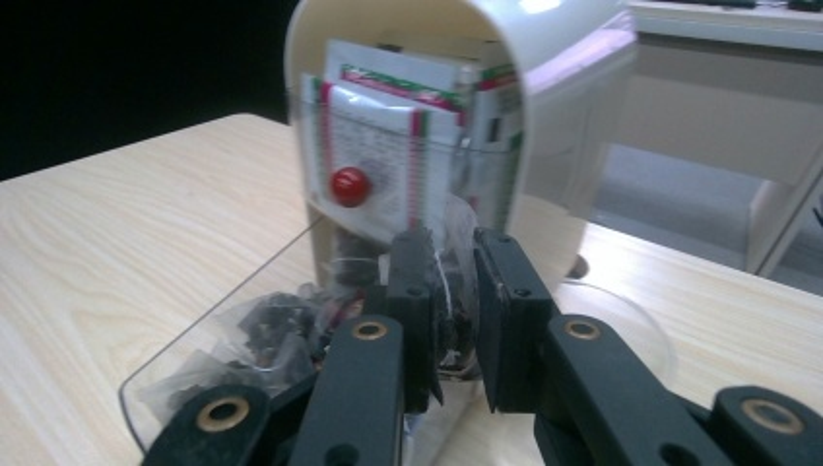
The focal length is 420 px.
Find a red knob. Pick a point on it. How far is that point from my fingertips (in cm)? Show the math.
Where the fingertips would meet: pixel (444, 257), depth: about 11.2 cm
Red knob: pixel (350, 183), depth: about 17.5 cm
Ahead = object depth - fingertip depth = 17.5 - 11.2 = 6.3 cm
Right of the fingertips: about -3.4 cm
Down from the fingertips: about -2.7 cm
Distance = sqrt(ahead^2 + right^2 + down^2) = sqrt(6.3^2 + (-3.4)^2 + (-2.7)^2) = 7.7 cm
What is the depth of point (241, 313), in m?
0.224
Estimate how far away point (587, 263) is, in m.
0.369
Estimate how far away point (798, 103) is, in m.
1.131
